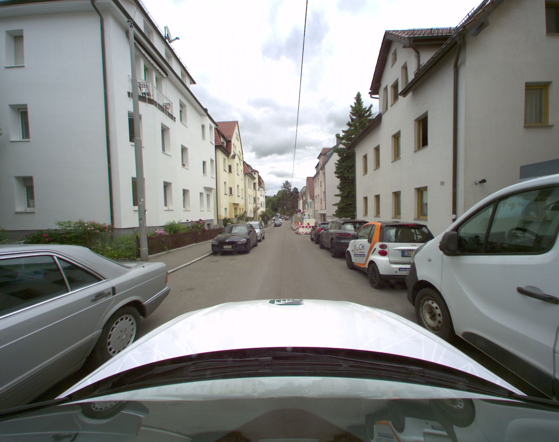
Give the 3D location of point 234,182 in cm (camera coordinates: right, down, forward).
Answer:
(-700, -523, 2987)

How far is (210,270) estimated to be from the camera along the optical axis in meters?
6.90

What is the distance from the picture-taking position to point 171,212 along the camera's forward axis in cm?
1237

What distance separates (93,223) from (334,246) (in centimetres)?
969

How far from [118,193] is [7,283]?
28.4ft

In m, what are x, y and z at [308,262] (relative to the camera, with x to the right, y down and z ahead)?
(0.92, 1.55, 7.80)

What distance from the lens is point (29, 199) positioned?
9996 millimetres

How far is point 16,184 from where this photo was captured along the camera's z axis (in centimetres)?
956

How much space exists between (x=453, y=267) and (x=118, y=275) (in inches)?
152

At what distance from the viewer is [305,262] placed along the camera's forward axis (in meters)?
7.55

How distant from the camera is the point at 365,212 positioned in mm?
15224

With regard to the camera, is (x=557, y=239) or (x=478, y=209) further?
(x=478, y=209)

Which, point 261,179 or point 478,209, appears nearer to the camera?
point 478,209

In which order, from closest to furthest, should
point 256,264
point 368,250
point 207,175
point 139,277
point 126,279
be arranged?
point 126,279 < point 139,277 < point 368,250 < point 256,264 < point 207,175

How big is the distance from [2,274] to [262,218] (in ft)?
178

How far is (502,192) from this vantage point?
6.25 ft

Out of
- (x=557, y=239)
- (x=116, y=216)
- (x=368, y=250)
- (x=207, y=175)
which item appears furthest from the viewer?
(x=207, y=175)

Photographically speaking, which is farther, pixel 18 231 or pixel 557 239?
pixel 18 231

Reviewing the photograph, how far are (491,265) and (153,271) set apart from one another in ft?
13.0

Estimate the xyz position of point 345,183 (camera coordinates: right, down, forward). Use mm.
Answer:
(6880, -3908, 23074)

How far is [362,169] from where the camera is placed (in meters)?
15.2

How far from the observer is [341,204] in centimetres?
2291

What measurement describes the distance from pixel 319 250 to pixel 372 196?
18.9ft
